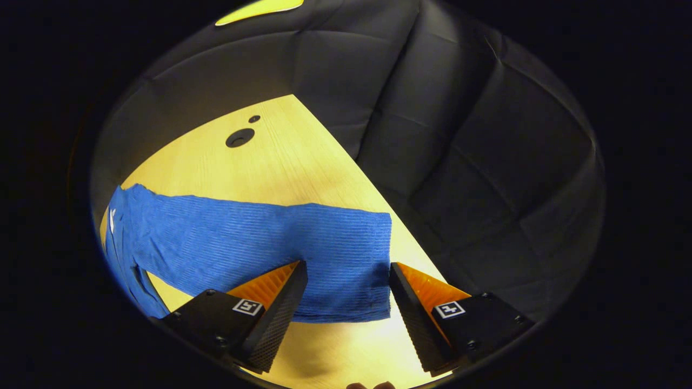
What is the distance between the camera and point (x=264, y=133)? Roughly 236 mm.
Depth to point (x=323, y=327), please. Around 109 mm.
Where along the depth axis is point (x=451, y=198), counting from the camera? Roughly 511 mm.
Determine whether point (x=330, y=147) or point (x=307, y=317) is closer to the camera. Point (x=307, y=317), by the look of it.
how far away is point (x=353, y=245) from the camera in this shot I'd say 148 mm.
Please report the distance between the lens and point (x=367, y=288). I'd estimate 129 mm.
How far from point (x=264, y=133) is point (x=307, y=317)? They're about 281 mm apart.
